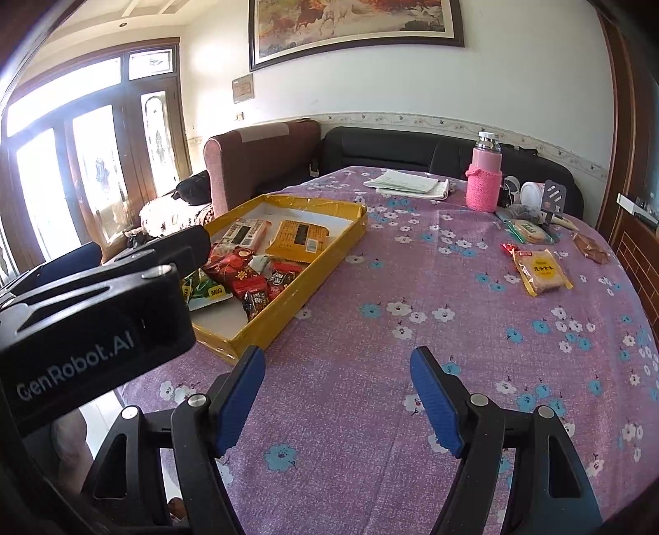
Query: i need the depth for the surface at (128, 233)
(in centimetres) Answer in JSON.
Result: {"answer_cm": 221.5}
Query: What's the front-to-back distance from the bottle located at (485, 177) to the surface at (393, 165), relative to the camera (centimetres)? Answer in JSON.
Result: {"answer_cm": 105.0}
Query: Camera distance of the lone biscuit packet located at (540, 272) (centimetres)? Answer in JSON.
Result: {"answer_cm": 27.3}
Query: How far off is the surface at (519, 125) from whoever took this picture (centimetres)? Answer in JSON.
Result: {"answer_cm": 109.8}
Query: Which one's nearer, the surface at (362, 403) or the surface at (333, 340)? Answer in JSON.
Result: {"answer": "surface at (362, 403)"}
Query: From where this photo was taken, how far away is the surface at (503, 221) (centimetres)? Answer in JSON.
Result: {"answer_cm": 44.5}
